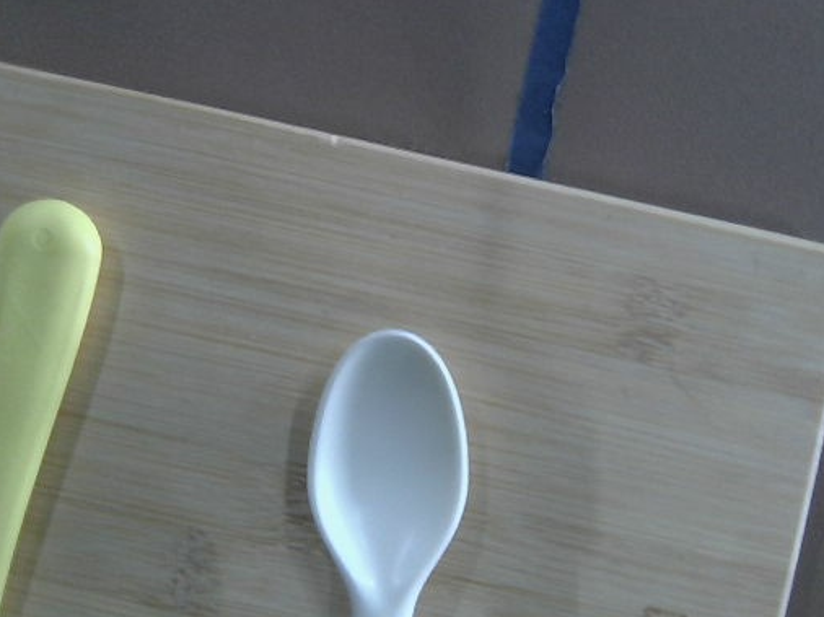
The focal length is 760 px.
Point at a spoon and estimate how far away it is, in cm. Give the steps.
Pixel: (386, 459)
Opposite edges: (310, 499), (466, 499)
Span in pixels = 466 − 310 = 156 px
Actual span ≈ 3.3 cm
Distance from the camera = focal length × actual span ÷ span in pixels = 760 × 3.3 ÷ 156 = 16.1 cm
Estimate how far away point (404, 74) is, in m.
0.18
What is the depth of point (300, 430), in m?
0.17
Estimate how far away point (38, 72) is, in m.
0.17
